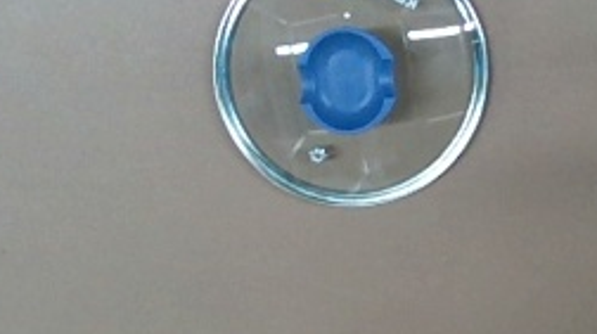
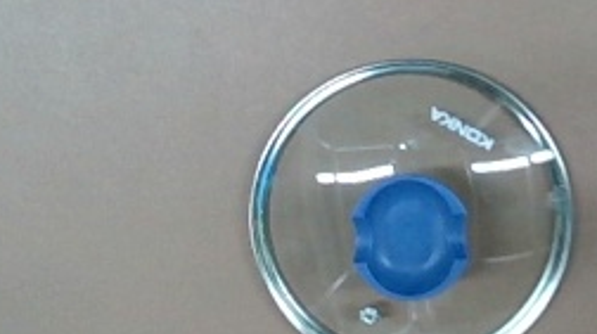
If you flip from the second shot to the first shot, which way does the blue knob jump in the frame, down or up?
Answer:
up
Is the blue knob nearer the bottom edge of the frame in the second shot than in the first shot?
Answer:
yes
